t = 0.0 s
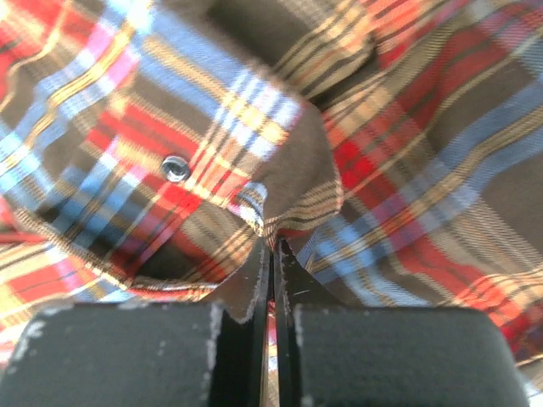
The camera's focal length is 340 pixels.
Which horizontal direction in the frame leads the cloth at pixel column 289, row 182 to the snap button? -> Left.
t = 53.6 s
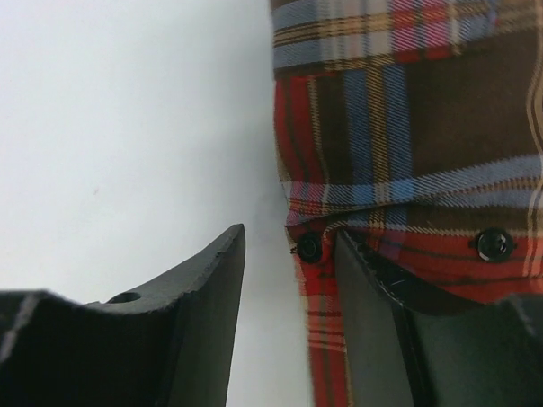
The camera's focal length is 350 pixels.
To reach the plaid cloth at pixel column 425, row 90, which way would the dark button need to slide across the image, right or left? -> Right.
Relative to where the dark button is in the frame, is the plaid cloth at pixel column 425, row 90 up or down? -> Up.
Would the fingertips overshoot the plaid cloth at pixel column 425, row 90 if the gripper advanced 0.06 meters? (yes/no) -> Yes.
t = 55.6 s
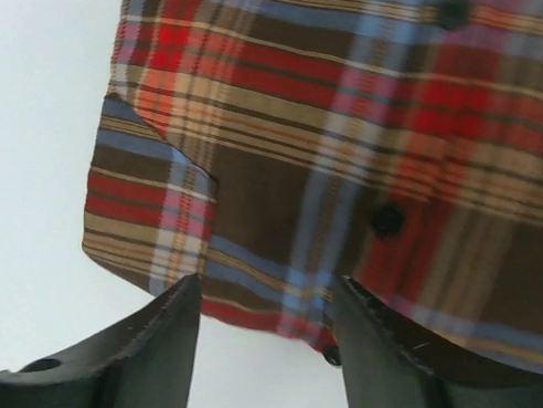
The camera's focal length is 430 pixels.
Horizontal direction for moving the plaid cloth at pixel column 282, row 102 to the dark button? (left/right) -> Right.
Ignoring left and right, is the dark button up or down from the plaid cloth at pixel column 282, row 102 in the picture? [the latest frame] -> Up.
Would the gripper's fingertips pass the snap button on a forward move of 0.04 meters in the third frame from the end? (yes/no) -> Yes.
